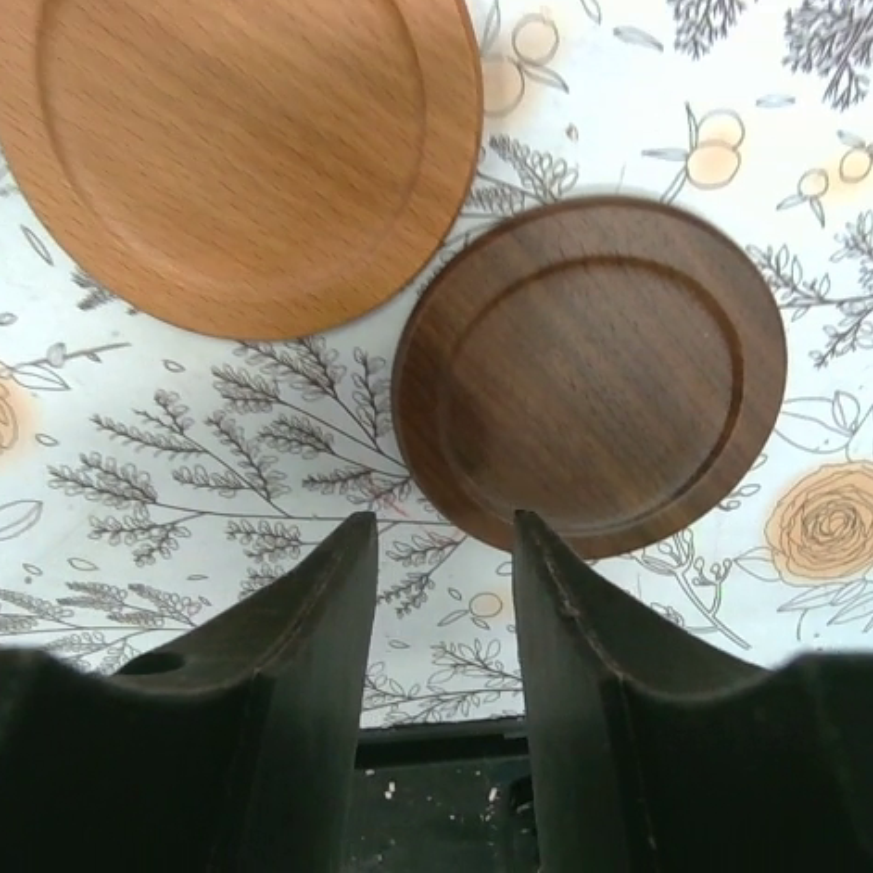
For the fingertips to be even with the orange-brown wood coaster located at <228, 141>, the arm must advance 4.9 centimeters.
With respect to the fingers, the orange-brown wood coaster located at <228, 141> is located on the left.
